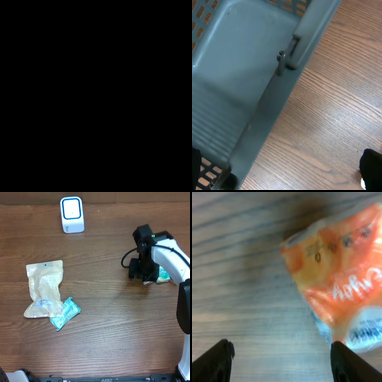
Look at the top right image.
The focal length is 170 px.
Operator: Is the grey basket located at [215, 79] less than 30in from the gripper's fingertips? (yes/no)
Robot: Yes.
